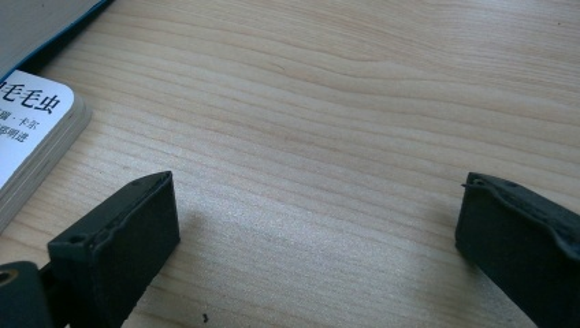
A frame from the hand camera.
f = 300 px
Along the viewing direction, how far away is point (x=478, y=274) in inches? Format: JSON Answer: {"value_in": 3.6}
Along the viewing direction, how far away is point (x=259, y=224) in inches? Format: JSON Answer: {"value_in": 3.9}
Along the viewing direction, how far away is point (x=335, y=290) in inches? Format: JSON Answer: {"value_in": 3.5}
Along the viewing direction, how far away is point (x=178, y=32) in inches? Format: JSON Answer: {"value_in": 5.6}
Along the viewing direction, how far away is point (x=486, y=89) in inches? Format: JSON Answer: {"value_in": 4.9}
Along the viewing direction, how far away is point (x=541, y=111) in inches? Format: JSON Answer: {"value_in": 4.7}
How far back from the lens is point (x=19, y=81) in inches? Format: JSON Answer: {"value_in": 4.4}
